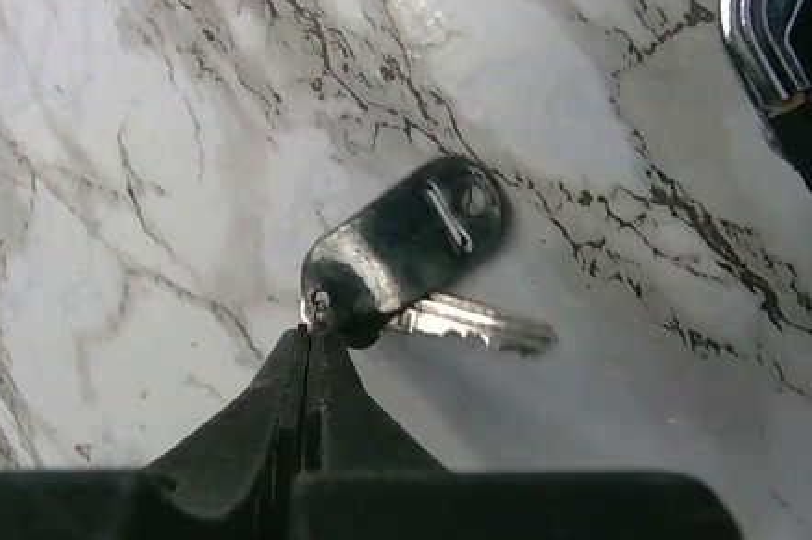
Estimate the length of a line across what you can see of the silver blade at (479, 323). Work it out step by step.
True size ≈ 3.1 cm
Edges: (403, 309), (556, 338)
Size in the image = √((556 − 403)² + (338 − 309)²) = 156 px
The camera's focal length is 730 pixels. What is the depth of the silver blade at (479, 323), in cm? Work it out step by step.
Distance from the camera = focal length × true size ÷ size in the image = 730 × 3.1 ÷ 156 = 14.5 cm
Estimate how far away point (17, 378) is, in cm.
24.2
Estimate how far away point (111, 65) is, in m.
0.18
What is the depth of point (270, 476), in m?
0.08
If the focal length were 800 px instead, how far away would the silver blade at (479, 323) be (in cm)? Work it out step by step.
Distance from the camera = focal length × true size ÷ size in the image = 800 × 3.1 ÷ 156 = 15.9 cm
